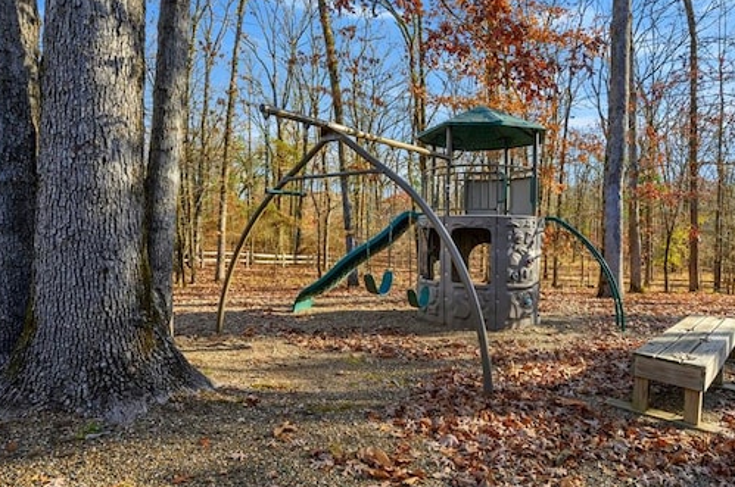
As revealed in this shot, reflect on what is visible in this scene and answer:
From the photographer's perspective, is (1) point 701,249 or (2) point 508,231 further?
(1) point 701,249

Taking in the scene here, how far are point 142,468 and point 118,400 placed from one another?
26.4 inches

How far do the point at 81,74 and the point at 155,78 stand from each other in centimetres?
167

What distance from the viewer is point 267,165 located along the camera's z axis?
82.1 ft

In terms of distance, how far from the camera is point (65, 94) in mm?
3330

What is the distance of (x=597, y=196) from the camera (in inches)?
967

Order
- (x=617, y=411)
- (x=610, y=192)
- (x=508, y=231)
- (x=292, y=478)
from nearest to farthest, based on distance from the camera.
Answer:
1. (x=292, y=478)
2. (x=617, y=411)
3. (x=508, y=231)
4. (x=610, y=192)

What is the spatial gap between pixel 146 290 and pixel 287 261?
21346mm

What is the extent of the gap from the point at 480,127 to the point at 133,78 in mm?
6260

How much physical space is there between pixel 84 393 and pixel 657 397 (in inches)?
190

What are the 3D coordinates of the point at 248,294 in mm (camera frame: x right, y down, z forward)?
(-3015, 1308, 12720)

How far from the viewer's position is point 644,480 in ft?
9.87

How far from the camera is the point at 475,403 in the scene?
166 inches

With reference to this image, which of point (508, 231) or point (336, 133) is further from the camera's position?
point (508, 231)

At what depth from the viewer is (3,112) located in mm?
3671

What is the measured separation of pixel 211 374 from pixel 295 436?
5.83 ft

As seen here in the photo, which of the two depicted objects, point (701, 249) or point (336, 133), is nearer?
point (336, 133)

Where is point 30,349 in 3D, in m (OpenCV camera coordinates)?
(-2.26, 0.71, 3.47)

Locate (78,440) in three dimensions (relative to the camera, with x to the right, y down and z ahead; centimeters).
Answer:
(-173, 119, 311)

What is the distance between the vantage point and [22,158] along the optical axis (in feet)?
12.2

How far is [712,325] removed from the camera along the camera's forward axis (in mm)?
4847

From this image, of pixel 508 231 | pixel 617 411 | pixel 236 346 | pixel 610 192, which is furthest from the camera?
pixel 610 192

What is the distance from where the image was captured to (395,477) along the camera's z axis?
9.60 ft
